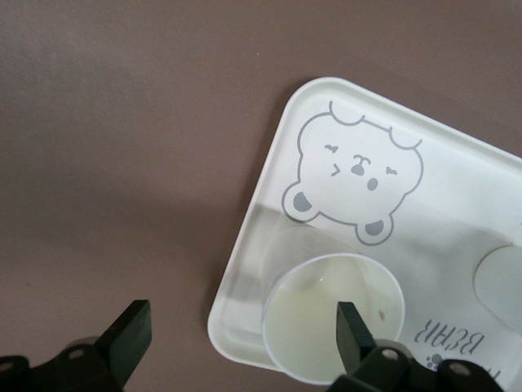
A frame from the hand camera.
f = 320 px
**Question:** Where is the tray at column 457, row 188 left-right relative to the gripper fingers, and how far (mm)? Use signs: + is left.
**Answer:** -163

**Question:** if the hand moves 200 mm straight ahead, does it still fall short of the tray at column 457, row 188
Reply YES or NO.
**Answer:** NO

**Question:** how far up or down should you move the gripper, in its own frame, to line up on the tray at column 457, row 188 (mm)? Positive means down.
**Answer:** -63

